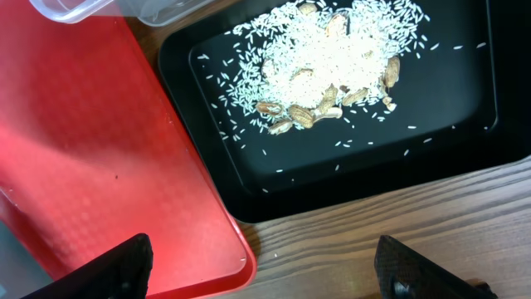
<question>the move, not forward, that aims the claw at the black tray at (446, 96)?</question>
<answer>Right 16.1 cm, then up 1.5 cm</answer>
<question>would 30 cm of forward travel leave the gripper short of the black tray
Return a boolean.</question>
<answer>False</answer>
